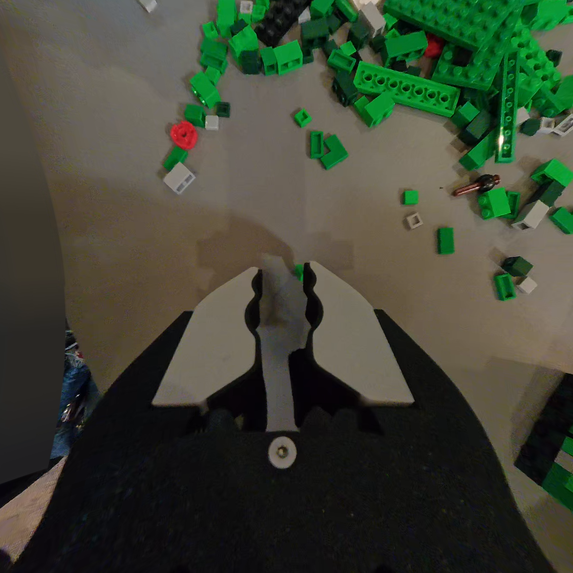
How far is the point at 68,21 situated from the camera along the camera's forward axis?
0.158 meters

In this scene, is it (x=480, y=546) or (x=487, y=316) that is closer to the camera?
(x=480, y=546)

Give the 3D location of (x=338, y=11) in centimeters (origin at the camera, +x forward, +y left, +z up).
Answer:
(15.3, -3.3, 17.5)

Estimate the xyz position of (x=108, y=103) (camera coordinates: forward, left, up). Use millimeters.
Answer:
(158, 117, 120)

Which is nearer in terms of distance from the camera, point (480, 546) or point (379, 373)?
point (480, 546)

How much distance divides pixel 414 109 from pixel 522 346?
16.4cm

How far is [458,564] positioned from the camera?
3.7 cm

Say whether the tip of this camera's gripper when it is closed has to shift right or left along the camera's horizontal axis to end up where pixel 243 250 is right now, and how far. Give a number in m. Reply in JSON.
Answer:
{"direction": "left", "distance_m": 0.026}

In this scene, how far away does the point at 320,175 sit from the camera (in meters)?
0.155

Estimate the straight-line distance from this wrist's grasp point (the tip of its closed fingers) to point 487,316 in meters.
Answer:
0.131

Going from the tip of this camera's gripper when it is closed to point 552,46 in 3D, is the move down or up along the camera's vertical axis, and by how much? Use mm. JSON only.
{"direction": "up", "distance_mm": 140}

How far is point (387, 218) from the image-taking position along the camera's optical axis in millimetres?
153

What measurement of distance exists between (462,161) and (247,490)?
0.640ft

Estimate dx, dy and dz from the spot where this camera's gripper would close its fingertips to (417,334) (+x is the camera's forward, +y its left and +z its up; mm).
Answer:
(9, -85, -40)

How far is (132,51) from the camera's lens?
157mm

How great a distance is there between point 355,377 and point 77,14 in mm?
273

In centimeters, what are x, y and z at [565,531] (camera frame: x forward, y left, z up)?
(14.8, -17.2, -15.1)

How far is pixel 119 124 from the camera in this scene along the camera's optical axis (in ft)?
0.517

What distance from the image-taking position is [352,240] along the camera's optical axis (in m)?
0.154

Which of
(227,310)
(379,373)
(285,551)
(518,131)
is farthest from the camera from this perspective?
(518,131)

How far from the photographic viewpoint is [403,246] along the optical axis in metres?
0.153

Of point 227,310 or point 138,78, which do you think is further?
point 138,78

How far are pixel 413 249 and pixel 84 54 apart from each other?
249mm

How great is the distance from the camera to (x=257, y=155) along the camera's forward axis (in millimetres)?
156

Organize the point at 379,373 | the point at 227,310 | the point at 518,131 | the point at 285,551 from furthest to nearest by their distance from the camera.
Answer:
the point at 518,131
the point at 227,310
the point at 379,373
the point at 285,551

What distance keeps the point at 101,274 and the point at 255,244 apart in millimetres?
104

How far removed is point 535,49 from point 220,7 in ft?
0.631
